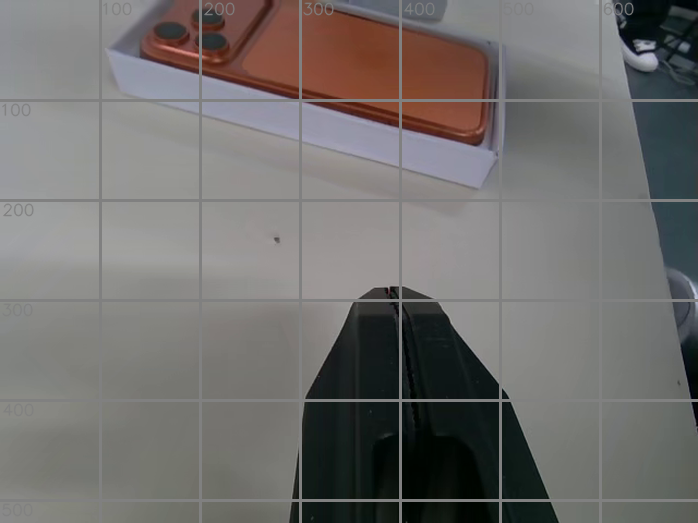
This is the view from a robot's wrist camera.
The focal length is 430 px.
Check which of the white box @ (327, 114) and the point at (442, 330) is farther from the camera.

The white box @ (327, 114), by depth.

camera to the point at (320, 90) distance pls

Its depth is about 18.4 cm.

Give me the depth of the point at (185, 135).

Around 19.0 cm.

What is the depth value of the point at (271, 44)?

About 19.9 cm.

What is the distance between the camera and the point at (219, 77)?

18.4 cm from the camera.

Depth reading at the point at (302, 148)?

It's roughly 19.5 cm from the lens.

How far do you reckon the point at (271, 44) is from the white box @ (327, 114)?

Estimated: 5.1 cm.

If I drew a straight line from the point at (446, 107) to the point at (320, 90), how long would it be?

Approximately 5.7 cm.

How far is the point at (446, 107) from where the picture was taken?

Somewhere near 19.1 cm.

